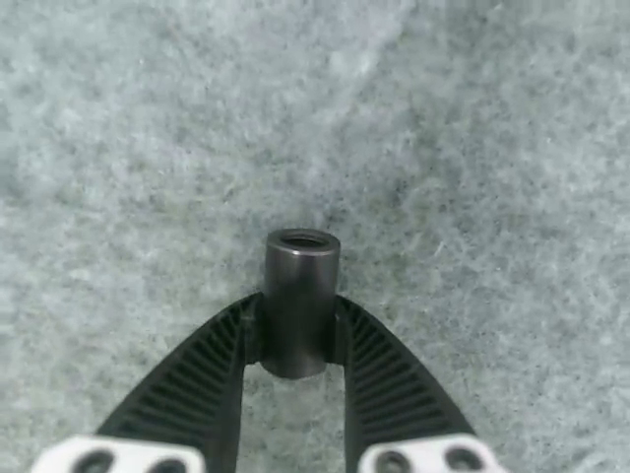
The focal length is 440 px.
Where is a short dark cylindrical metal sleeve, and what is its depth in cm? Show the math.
Position in the image: (302, 256)
Endpoints: (291, 378), (305, 230)
Apparent size = √((305 - 291)² + (378 - 230)²) = 149 px
Actual size ≈ 4.0 cm
Depth = focal length × actual size / apparent size = 440 × 4.0 / 149 = 11.8 cm
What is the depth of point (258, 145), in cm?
12.6
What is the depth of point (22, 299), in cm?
12.3
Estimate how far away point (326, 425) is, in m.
0.14
